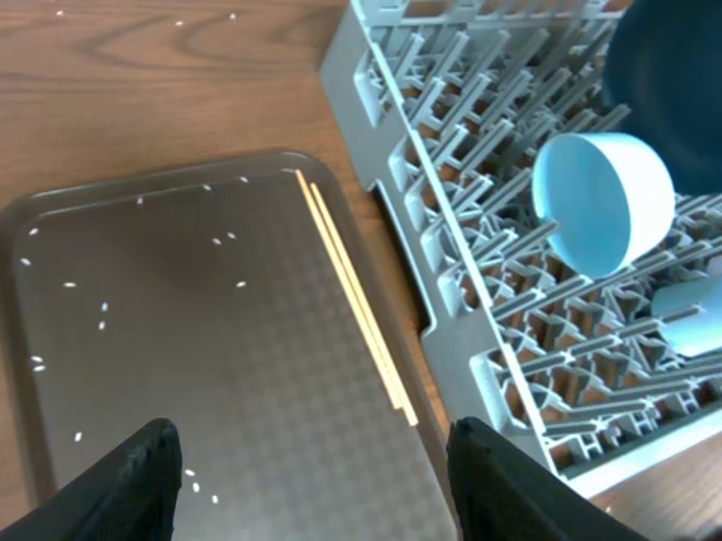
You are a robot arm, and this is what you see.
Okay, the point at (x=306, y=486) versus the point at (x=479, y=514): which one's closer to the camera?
I'd say the point at (x=479, y=514).
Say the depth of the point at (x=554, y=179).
Somewhere near 41.8 cm.
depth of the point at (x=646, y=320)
It's 45.3 cm away.
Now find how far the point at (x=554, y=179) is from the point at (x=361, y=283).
I get 18.4 cm.
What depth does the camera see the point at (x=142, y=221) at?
Maybe 40.4 cm.
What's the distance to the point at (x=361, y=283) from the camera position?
The depth is 45.3 cm.
